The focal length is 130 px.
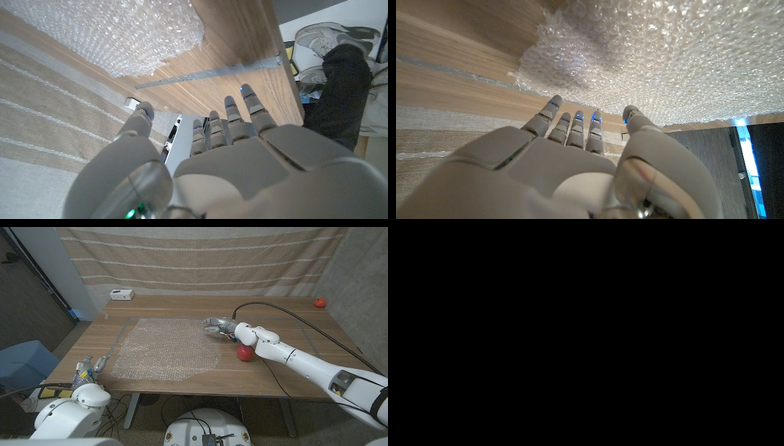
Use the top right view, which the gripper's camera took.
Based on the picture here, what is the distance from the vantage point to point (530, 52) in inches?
5.46

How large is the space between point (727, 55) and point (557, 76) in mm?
201

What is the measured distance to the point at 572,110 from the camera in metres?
0.357

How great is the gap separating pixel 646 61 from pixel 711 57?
0.226 feet

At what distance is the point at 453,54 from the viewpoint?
5.77 inches

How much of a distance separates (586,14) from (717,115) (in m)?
0.452

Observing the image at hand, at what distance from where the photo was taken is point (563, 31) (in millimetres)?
117

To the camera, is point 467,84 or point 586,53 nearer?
point 586,53

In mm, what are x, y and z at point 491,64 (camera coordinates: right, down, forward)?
(-123, -56, 163)

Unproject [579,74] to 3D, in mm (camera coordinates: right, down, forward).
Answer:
(-19, -50, 183)

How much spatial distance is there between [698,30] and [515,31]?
0.159 m

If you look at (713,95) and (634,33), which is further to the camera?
(713,95)

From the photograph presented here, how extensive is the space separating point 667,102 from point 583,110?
0.642ft

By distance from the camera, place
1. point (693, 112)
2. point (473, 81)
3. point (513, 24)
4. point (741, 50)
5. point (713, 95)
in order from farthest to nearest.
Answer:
point (693, 112), point (713, 95), point (473, 81), point (741, 50), point (513, 24)

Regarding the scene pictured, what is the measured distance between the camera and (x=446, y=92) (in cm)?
24.3

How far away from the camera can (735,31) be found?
11.8cm

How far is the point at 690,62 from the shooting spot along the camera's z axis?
15.8cm

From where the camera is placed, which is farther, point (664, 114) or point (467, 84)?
point (664, 114)

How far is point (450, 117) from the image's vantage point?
14.13 inches

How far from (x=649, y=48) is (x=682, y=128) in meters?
0.640

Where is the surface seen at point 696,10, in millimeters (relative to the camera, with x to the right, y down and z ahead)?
(77, -71, 100)

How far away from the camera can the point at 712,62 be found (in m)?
0.159

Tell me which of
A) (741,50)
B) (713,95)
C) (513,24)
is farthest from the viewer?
(713,95)
